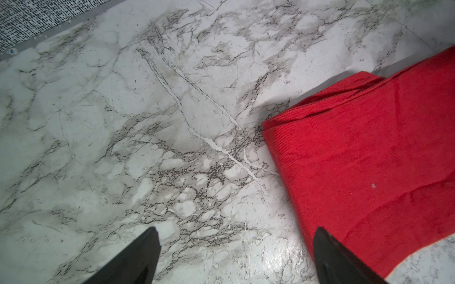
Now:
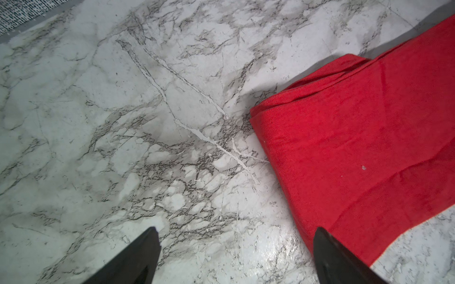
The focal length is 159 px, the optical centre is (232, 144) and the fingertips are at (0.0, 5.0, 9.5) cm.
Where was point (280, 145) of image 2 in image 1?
[292, 161]
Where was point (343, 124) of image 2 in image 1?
[354, 142]
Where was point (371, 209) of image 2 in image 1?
[379, 228]
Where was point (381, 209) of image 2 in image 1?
[390, 228]
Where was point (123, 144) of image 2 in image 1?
[139, 150]
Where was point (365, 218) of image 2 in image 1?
[373, 236]
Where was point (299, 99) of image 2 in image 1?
[312, 115]
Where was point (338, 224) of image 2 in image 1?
[346, 241]
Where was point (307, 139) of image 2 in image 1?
[319, 155]
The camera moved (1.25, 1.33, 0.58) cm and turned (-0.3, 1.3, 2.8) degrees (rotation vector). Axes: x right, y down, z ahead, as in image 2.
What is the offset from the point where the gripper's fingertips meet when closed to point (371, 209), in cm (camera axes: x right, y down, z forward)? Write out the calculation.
Match in image 1: (379, 228)
Lens distortion: small
Without the rotation = (379, 228) rotated by (0.3, -1.3, -2.8) degrees = (376, 218)
Disparity in y = 218 - 209 = 9 px, too small to triangulate
Estimated depth ≈ 22.3 cm
Right of the camera ≈ 19.5 cm
Down from the camera ≈ 8.5 cm
From the fingertips = (right, down, depth) - fingertips = (19.5, 8.5, 22.3) - (0.0, 5.0, 9.5) = (19.5, 3.5, 12.8) cm
Would closing now pinch that exact spot? no
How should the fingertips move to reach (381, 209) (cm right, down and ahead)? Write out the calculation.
Match in image 1: (390, 228)
Lens distortion: small
Without the rotation = (390, 228) rotated by (0.3, -1.3, -2.8) degrees = (386, 218)
Disparity in y = 218 - 209 = 9 px, too small to triangulate
Estimated depth ≈ 22.3 cm
Right of the camera ≈ 21.0 cm
Down from the camera ≈ 8.5 cm
From the fingertips = (right, down, depth) - fingertips = (21.0, 8.5, 22.3) - (0.0, 5.0, 9.5) = (21.0, 3.5, 12.8) cm
Would closing now pinch that exact spot? no
